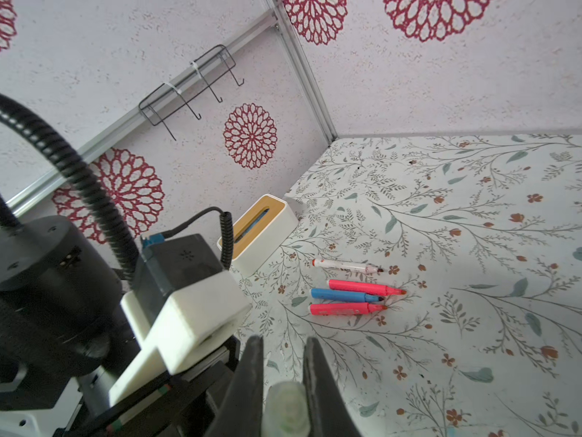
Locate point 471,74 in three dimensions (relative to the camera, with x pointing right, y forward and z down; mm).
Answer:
(342, 465, -256)

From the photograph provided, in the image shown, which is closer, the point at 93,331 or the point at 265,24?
the point at 93,331

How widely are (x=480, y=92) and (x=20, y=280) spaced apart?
2.195ft

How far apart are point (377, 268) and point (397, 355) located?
0.119 m

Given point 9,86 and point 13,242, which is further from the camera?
point 9,86

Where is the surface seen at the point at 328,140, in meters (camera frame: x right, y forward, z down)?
(0.129, 0.850, -0.257)

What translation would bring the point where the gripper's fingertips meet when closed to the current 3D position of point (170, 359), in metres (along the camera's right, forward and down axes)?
(-0.043, 0.000, 0.004)

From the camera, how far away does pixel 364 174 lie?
1.936 feet

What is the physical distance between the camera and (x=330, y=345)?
36.3 centimetres

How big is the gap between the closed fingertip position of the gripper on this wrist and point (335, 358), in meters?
0.291

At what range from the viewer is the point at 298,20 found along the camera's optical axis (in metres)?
0.639

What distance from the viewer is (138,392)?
0.128 m

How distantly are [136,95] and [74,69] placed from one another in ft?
0.346

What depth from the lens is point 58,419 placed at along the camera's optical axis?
0.919 ft

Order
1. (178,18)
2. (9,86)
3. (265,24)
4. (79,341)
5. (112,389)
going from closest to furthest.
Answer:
(112,389) → (79,341) → (9,86) → (178,18) → (265,24)

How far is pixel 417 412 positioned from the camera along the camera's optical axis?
0.269 meters

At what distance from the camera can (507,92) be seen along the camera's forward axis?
45.0 centimetres

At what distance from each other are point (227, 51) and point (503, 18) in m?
0.535

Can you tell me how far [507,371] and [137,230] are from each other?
691 millimetres

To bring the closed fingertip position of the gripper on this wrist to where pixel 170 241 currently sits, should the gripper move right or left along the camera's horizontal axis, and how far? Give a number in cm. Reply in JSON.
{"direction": "left", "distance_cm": 5.1}

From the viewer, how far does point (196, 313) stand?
94 millimetres

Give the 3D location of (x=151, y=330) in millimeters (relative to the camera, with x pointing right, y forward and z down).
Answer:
(-59, 102, 44)

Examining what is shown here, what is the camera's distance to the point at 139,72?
516 mm

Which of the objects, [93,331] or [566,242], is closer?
[93,331]

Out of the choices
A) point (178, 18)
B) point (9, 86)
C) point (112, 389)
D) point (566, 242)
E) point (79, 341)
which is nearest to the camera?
point (112, 389)

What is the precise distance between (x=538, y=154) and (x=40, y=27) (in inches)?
34.53

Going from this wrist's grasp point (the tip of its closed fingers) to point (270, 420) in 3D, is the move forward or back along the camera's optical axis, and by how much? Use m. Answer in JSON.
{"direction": "back", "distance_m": 0.035}
